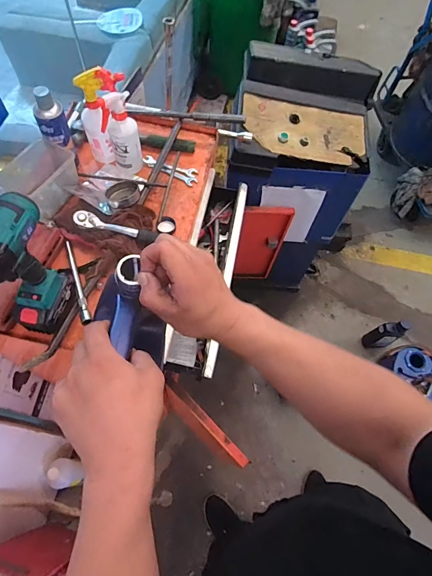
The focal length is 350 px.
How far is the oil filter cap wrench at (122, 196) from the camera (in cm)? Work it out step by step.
Edges: (104, 194), (140, 194)
Actual size parallel to the image plane ≈ 8.6 cm
Apparent size = 140 - 104 = 36 px
Distance = focal length * actual size / apparent size = 350 * 8.6 / 36 = 83.6 cm
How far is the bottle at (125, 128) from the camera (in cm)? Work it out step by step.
Edges: (112, 92), (134, 174)
Actual size parallel to the image plane ≈ 20.1 cm
Apparent size = sqrt((134 - 112)^2 + (174 - 92)^2) = 85 px
Distance = focal length * actual size / apparent size = 350 * 20.1 / 85 = 82.8 cm
